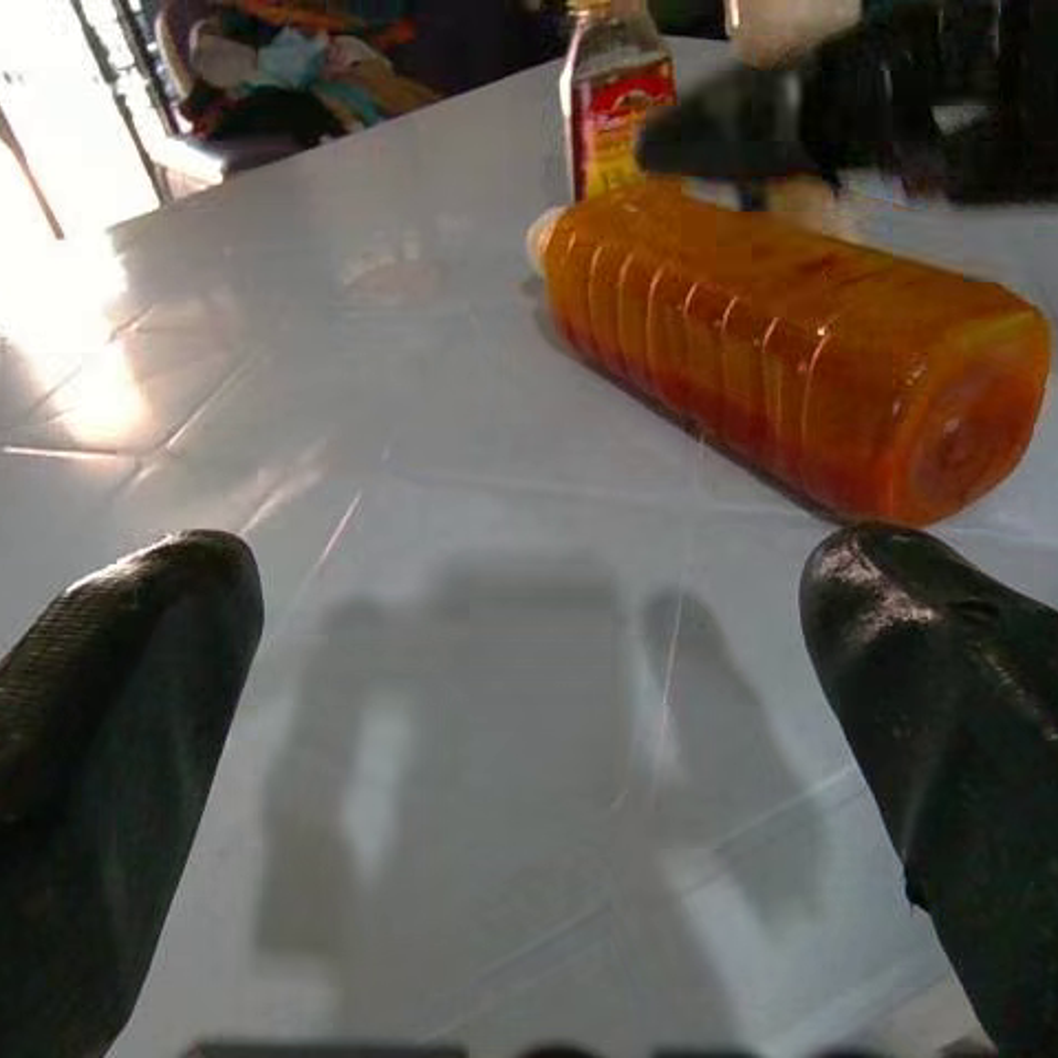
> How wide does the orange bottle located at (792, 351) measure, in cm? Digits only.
7.0
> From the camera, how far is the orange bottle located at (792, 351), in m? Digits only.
0.232
